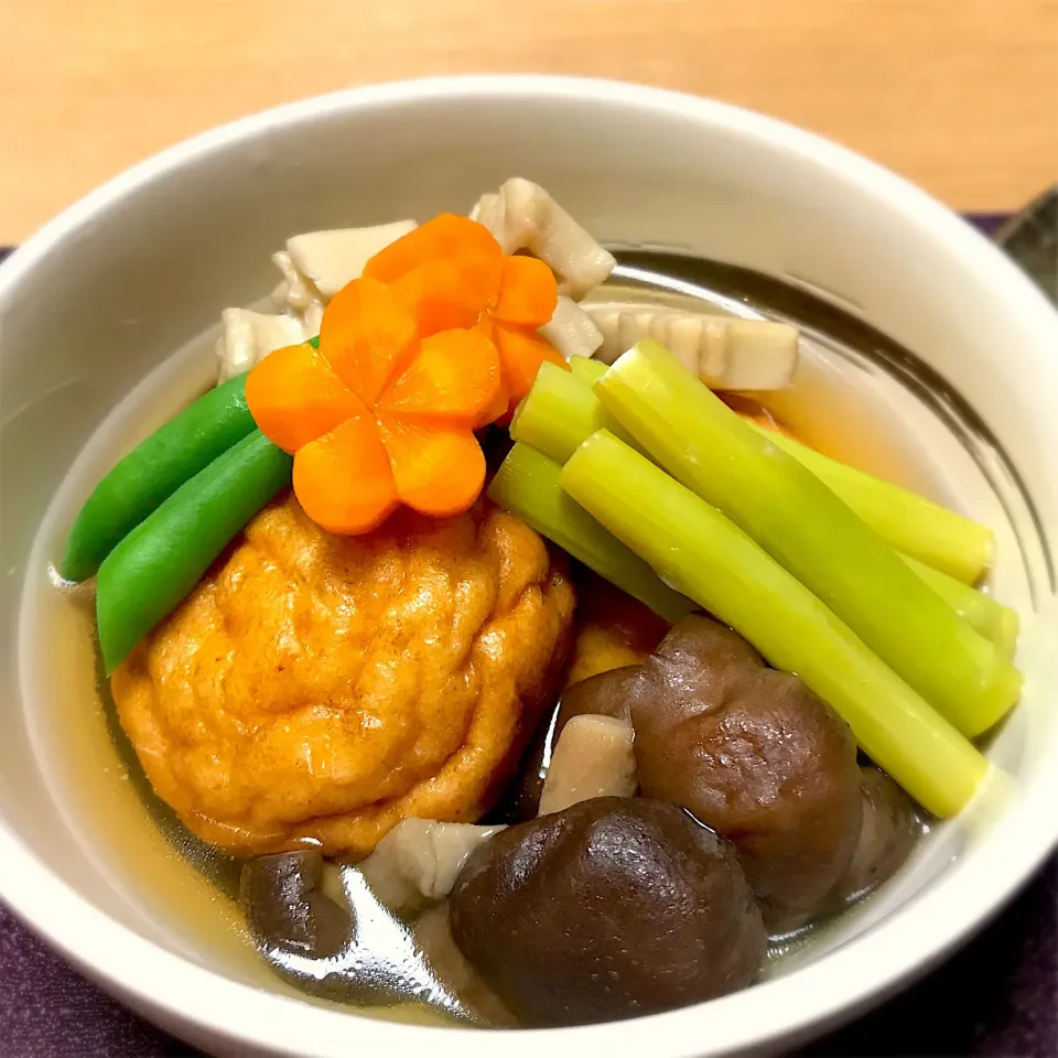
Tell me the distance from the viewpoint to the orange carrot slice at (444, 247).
19.9 centimeters
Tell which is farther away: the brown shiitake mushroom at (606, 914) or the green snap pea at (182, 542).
The green snap pea
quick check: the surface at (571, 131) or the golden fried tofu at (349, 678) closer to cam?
The golden fried tofu at (349, 678)
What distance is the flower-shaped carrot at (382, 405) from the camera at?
19.1 centimeters
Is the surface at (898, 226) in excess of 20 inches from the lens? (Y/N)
N
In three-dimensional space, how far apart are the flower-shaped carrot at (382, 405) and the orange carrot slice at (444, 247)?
2.3 centimeters
